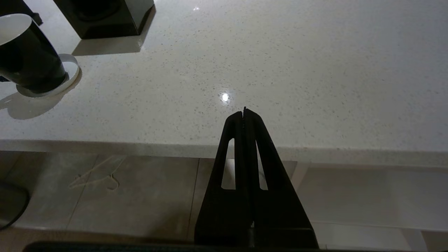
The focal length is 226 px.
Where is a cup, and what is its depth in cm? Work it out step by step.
Location: (24, 56)
Edges: (33, 21), (33, 92)
Apparent size = 92 − 21 = 71 px
Physical size ≈ 10.7 cm
Depth = focal length × physical size ÷ apparent size = 226 × 10.7 ÷ 71 = 34.1 cm
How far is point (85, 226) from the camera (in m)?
1.101
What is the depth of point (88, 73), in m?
0.397
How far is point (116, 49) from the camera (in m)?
0.425
